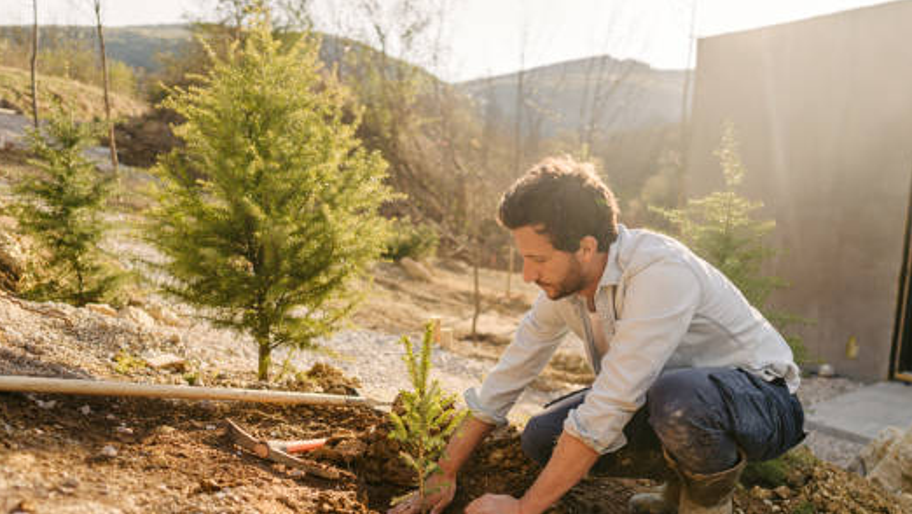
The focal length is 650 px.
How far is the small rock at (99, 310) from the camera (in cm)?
512.1
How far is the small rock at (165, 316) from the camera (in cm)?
601.6
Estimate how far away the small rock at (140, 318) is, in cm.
538.7
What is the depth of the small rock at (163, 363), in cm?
394.8
